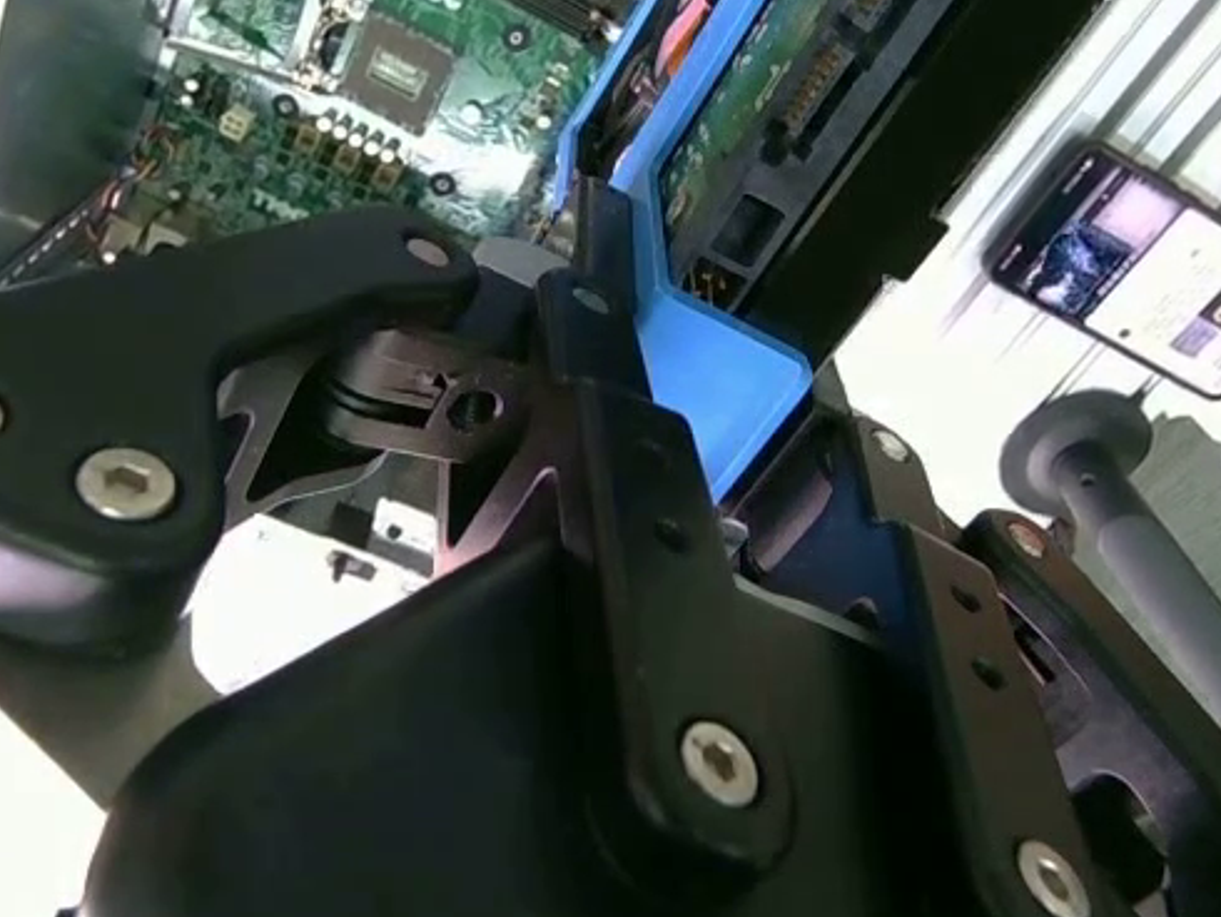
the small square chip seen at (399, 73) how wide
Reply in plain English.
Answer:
Close to 4.0 cm.
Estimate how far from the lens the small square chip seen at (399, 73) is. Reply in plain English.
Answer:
Its depth is about 41.9 cm.
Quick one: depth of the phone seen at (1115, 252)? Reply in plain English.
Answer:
The depth is 46.6 cm.
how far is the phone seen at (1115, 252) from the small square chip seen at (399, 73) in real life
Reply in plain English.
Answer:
About 34.0 cm.
